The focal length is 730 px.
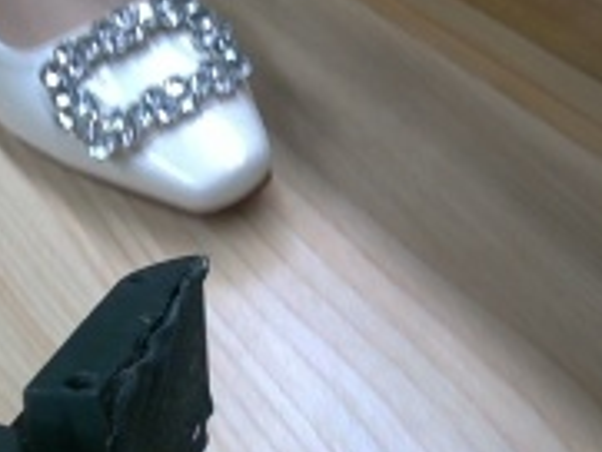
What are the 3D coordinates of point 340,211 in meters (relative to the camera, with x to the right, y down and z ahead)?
(0.013, -0.004, 0.228)

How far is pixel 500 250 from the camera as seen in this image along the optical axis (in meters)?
0.210

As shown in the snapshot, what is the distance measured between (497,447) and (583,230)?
75mm

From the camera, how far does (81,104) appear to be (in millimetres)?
222

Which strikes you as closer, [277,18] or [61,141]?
[61,141]

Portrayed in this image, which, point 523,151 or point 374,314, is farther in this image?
point 523,151

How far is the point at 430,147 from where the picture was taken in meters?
0.242

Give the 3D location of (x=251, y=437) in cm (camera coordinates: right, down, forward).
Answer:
(-1.2, 5.3, 18.2)

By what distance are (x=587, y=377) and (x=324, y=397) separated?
68 mm

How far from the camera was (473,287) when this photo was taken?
0.203m

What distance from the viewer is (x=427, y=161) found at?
23.8 cm

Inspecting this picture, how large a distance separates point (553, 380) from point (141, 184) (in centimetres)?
13.3

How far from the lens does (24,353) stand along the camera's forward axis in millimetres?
207

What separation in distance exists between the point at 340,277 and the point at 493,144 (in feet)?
0.240

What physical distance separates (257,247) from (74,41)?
84 millimetres

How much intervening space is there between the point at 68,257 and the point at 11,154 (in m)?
0.058

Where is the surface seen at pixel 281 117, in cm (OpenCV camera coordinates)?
(-0.6, -3.8, 26.1)

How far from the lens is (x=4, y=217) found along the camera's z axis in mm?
244

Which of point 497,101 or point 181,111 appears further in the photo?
point 497,101

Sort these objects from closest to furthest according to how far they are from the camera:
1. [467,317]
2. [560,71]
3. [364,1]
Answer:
[467,317]
[560,71]
[364,1]

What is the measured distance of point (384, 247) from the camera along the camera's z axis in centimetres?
21.6

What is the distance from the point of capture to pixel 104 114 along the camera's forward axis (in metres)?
0.221

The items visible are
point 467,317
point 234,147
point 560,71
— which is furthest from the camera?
point 560,71
